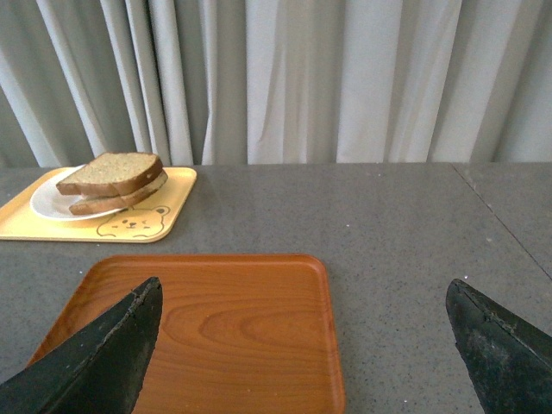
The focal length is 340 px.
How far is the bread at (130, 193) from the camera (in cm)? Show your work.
True span ≈ 15.0 cm
Opposite edges: (74, 214), (165, 181)
Apparent span = √((165 - 74)² + (214 - 181)²) = 97 px
Depth = focal length × true span / apparent span = 340 × 15.0 / 97 = 52.6 cm
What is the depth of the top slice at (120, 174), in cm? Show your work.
True span ≈ 14.7 cm
Opposite edges: (71, 174), (159, 174)
Apparent span = 159 - 71 = 88 px
Depth = focal length × true span / apparent span = 340 × 14.7 / 88 = 56.8 cm
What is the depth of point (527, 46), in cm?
59.2
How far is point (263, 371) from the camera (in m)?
0.335
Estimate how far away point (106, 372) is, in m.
0.072
